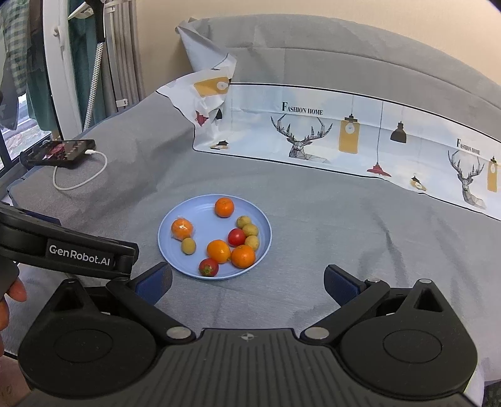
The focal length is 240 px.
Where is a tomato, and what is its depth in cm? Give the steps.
Location: (209, 267)
Opposite edges: (199, 266), (218, 268)
Apparent span = sqrt((218 - 199)**2 + (268 - 266)**2) = 19 px
Physical span ~ 2.9 cm
Depth = focal length * physical span / apparent span = 240 * 2.9 / 19 = 36.6 cm
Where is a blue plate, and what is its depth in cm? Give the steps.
Location: (197, 209)
Opposite edges: (157, 237), (271, 237)
Apparent span = 271 - 157 = 114 px
Physical span ~ 19.7 cm
Depth = focal length * physical span / apparent span = 240 * 19.7 / 114 = 41.5 cm
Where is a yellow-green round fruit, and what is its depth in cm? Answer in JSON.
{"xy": [188, 246], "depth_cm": 37.6}
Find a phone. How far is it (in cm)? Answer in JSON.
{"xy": [66, 154], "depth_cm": 31.1}
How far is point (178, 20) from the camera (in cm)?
72.0
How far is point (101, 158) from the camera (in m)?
0.354
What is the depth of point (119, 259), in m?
0.113
